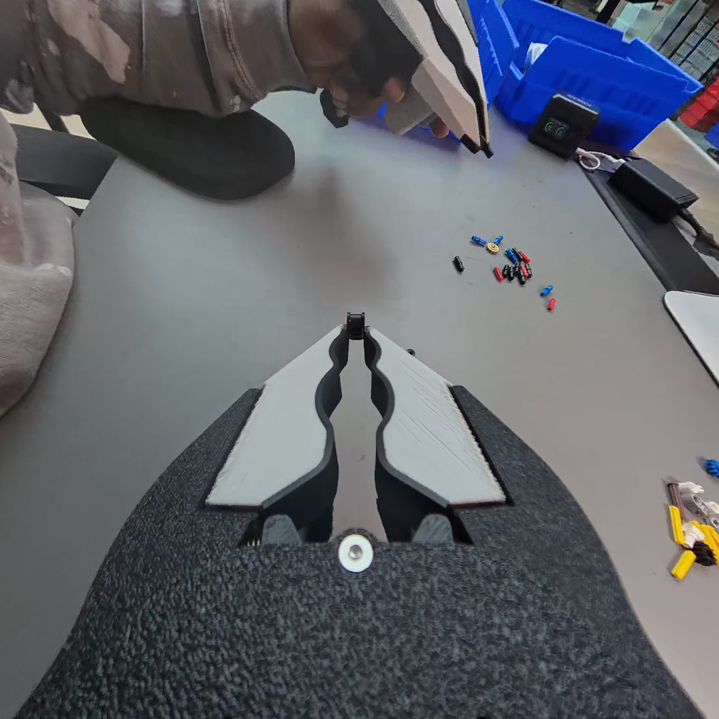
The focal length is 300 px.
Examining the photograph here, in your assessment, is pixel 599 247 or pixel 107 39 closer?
pixel 107 39

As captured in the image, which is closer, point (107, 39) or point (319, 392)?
point (319, 392)

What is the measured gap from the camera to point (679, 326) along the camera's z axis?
1.050 ft

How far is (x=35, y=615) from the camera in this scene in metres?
0.123

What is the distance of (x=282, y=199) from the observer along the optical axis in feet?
0.927

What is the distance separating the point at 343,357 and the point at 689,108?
575.0cm

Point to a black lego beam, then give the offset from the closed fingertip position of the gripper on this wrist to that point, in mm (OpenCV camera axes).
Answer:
(355, 325), offset (-2, -1, -13)

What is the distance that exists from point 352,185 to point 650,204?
1.478 ft

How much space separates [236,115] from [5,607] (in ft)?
1.281

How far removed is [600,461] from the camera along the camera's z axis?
0.714ft

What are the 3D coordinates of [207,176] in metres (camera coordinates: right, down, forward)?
(-0.127, -0.153, 0.253)

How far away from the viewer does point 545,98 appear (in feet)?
1.558

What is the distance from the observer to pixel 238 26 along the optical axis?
227 millimetres

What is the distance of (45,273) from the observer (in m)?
0.171

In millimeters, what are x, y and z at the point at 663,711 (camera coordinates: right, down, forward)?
(40, 46, 39)

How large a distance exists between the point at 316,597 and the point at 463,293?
10.49 inches

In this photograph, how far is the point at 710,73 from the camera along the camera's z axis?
10.739 feet

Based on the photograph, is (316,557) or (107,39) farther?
(107,39)
